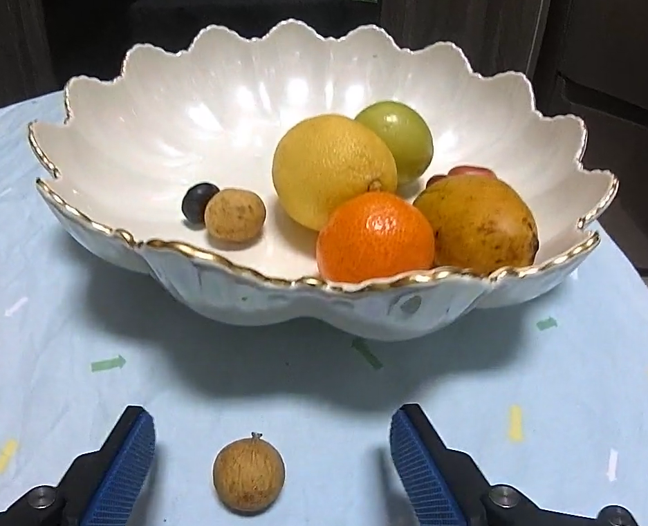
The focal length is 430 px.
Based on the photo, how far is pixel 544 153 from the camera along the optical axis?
0.713 feet

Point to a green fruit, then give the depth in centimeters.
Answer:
[397,138], 20.9 centimeters

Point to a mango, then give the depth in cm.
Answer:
(481,224), 15.2 cm

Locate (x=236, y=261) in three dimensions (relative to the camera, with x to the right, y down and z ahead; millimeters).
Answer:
(-38, -1, 186)

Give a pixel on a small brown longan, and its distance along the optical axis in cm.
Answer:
(248, 475), 10.7 cm

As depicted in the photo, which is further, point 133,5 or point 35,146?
point 133,5

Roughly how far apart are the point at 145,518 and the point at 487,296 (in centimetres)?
12.8

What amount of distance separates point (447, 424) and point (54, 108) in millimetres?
407

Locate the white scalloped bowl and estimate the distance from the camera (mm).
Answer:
(155,133), 242 mm

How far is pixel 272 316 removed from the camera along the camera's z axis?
0.127m

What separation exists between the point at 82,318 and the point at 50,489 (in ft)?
0.372

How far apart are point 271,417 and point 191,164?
6.62 inches

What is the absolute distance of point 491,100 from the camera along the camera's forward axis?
0.845 feet

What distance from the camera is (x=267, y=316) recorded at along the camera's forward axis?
5.00 inches

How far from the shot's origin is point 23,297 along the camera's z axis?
0.166 meters

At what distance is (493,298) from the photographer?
0.132m

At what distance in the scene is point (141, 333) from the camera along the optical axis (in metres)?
0.161

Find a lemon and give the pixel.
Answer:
(331, 168)

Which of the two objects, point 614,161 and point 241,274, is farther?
point 614,161

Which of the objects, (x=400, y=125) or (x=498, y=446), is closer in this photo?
(x=498, y=446)

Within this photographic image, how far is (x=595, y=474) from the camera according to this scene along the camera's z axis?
0.414 ft

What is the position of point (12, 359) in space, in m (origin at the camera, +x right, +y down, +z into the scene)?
(-0.130, 0.039, 0.141)
